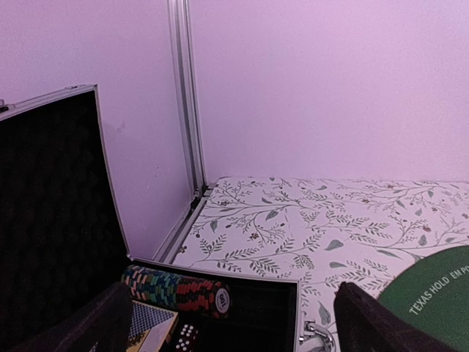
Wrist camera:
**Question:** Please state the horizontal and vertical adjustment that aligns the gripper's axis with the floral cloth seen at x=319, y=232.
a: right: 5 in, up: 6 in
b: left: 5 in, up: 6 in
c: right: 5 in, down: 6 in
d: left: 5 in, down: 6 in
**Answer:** c

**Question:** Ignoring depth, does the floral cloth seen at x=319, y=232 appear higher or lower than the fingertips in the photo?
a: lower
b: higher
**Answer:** b

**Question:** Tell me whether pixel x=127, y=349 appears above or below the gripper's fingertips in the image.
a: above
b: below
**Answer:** b

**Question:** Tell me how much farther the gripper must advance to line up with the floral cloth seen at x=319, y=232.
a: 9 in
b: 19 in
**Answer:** a

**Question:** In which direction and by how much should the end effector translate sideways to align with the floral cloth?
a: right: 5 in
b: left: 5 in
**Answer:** a

